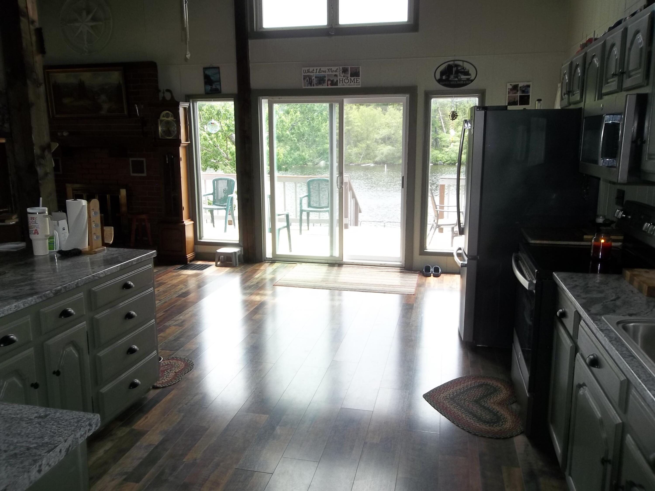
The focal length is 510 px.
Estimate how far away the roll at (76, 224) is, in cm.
312.8
